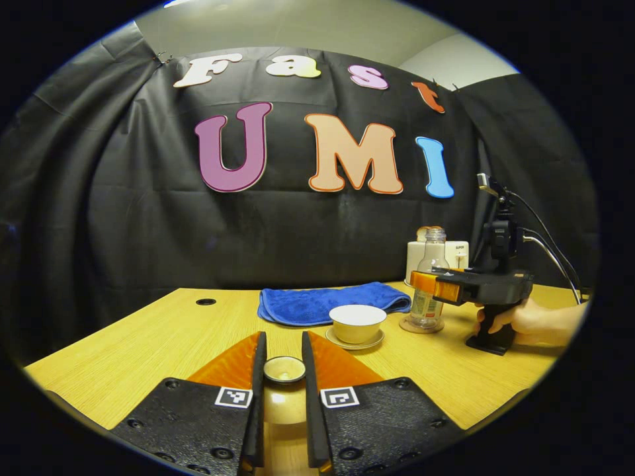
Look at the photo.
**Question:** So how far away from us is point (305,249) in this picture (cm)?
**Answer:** About 63.7 cm.

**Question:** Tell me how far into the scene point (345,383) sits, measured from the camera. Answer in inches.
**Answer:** About 3.1 in.

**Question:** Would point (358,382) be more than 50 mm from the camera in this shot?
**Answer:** Yes.

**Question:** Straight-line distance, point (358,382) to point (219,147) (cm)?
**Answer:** About 69.8 cm.

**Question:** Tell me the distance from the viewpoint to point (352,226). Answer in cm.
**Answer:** About 66.0 cm.

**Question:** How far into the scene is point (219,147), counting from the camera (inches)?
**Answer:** About 21.7 in.

